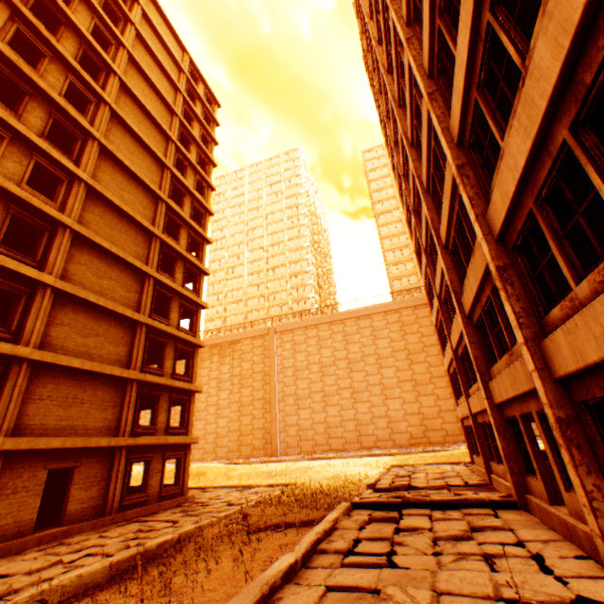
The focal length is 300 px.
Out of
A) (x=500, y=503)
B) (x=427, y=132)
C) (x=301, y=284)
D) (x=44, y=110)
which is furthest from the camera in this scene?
(x=301, y=284)

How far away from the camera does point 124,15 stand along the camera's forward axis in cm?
2102

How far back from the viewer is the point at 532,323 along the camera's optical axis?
19.0 ft

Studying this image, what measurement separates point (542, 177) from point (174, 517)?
1696cm

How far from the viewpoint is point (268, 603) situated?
14.4 ft

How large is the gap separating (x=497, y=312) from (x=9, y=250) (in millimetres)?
17001

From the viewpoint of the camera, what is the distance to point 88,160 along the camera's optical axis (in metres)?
15.8

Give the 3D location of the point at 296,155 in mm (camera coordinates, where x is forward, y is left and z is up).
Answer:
(75625, 1300, 36749)

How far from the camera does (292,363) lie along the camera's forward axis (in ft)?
147

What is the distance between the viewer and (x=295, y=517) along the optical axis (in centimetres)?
1030

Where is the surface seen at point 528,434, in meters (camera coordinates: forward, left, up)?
(7.68, -5.77, -3.37)

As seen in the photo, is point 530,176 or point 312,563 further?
point 312,563

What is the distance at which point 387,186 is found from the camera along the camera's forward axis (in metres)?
62.6

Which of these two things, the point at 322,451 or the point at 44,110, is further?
the point at 322,451

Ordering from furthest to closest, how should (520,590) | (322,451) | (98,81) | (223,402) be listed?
(223,402) → (322,451) → (98,81) → (520,590)

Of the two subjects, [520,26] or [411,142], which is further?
[411,142]

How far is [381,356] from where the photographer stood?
134ft

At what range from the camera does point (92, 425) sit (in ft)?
43.9

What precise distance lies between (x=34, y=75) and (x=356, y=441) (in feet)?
136

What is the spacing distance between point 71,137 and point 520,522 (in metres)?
23.3

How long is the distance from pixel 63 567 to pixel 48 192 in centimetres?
1632

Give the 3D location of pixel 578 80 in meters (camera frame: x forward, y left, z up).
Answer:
(3.44, -3.14, 2.52)

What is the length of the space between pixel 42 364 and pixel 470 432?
20.5 m
